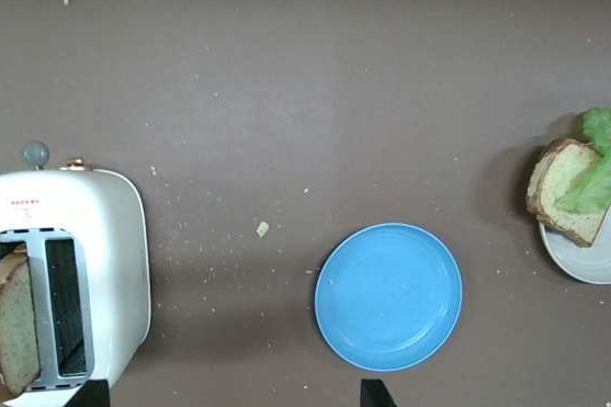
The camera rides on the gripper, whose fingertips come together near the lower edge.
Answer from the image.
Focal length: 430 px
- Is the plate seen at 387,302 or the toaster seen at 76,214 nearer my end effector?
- the toaster
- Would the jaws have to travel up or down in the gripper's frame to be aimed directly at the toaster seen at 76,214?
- up
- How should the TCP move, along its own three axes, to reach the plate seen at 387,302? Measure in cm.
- right: 17.6 cm, then down: 7.4 cm, then forward: 40.0 cm
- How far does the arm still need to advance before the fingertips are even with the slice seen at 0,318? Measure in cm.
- 15.5 cm
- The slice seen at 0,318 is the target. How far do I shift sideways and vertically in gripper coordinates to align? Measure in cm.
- left: 19.0 cm, then down: 2.1 cm
